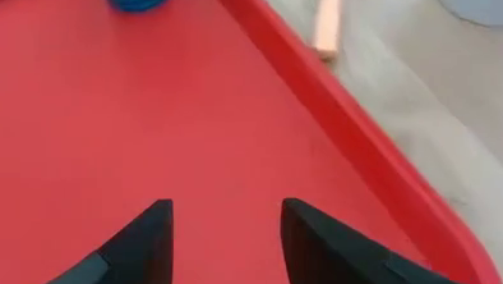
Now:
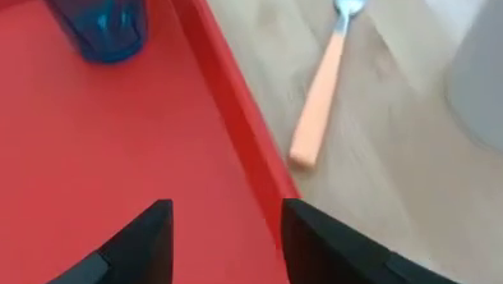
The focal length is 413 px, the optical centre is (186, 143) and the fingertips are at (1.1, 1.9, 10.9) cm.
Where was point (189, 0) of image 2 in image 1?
out of view
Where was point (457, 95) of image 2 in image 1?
out of view
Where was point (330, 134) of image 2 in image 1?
[344, 35]
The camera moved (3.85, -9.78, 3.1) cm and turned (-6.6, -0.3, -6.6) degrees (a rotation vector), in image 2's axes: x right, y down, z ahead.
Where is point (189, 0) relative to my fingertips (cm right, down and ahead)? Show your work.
In image 1: out of view, so can't triangulate
Estimated depth ≈ 31.7 cm
Right of the camera = (x - centre x) · depth / focal length = (189 - 186) · 31.7 / 413 = 0.2 cm
Down from the camera = (y - centre y) · depth / focal length = (0 - 143) · 31.7 / 413 = -11.0 cm
Offset = (right, down, depth) - fingertips = (0.2, -11.0, 31.7) - (1.1, 1.9, 10.9) = (-0.9, -12.9, 20.8) cm
If I closed now, would that point be between the fingertips? no
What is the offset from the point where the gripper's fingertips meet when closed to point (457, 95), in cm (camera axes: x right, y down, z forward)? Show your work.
In image 1: out of view, so can't triangulate
Estimated depth ≈ 26.6 cm
Right of the camera ≈ 17.7 cm
Down from the camera ≈ -3.2 cm
Offset = (right, down, depth) - fingertips = (17.7, -3.2, 26.6) - (1.1, 1.9, 10.9) = (16.6, -5.1, 15.7) cm
If I closed now, would that point be between the fingertips? no
